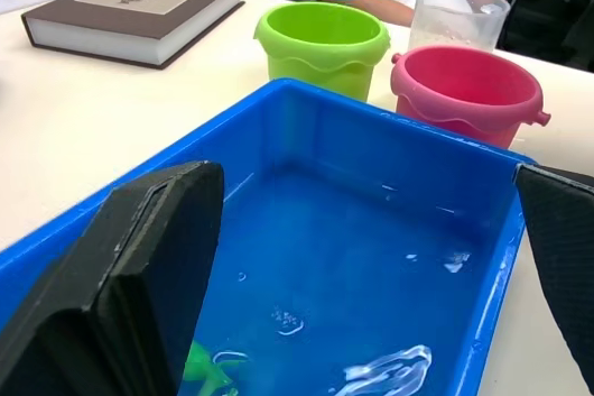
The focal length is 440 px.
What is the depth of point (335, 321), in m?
0.236
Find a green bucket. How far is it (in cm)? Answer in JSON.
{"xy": [309, 49], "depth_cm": 32.5}
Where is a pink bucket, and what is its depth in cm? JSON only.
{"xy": [472, 93], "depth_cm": 37.3}
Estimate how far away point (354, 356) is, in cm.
21.9
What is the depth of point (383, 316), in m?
0.240
